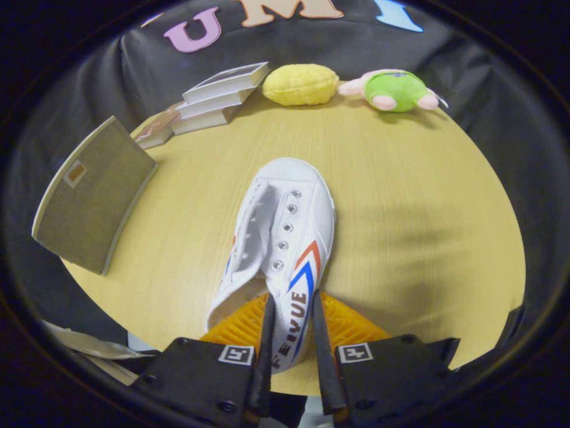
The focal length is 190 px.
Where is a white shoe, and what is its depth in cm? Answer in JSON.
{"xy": [287, 219], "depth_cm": 16.6}
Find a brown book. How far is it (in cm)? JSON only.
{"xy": [155, 132], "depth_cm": 35.3}
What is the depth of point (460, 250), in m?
0.168
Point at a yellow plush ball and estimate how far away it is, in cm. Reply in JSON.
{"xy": [300, 84], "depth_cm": 29.2}
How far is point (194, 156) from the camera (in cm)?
31.9
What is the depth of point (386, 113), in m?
0.307
